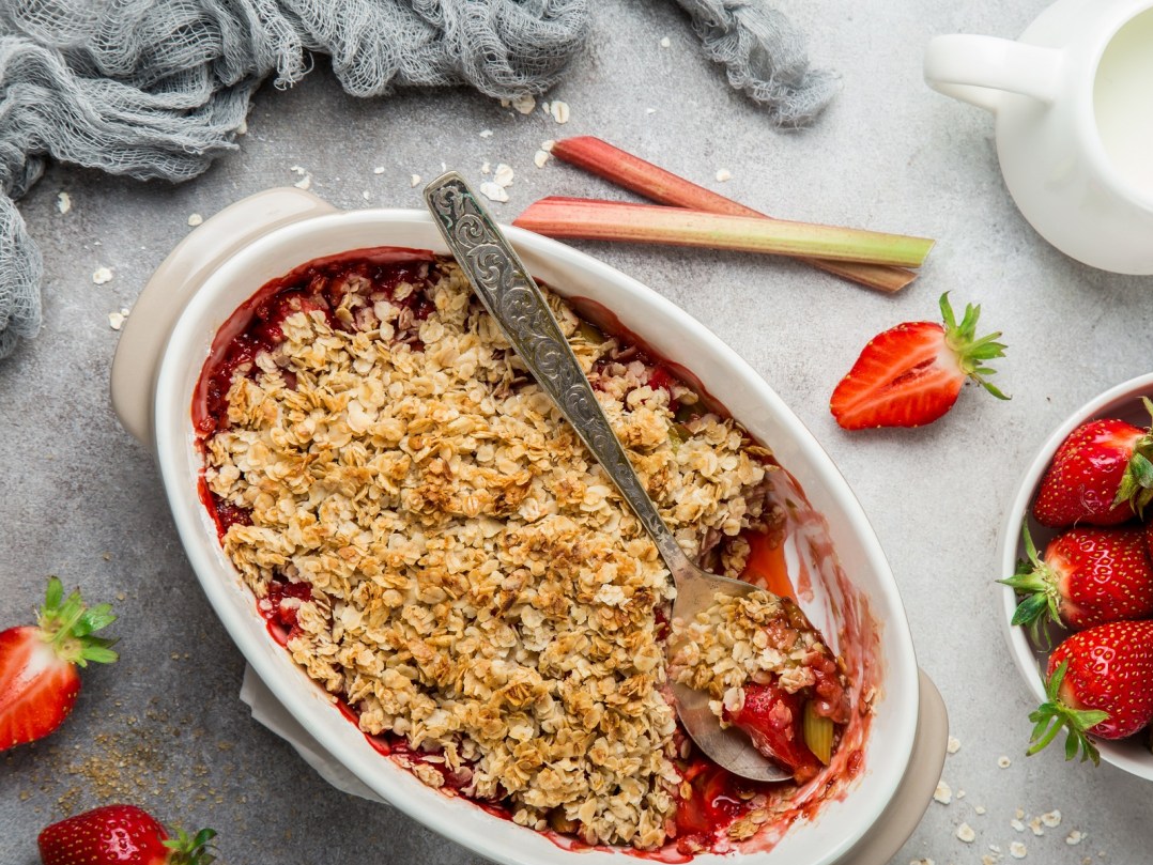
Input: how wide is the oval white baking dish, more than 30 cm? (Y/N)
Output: N
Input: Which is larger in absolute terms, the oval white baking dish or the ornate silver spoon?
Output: The oval white baking dish, in real size.
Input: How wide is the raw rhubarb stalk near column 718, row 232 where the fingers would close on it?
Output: It measures about 1.0 cm.
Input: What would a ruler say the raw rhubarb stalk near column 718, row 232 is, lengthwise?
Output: close to 13.6 cm
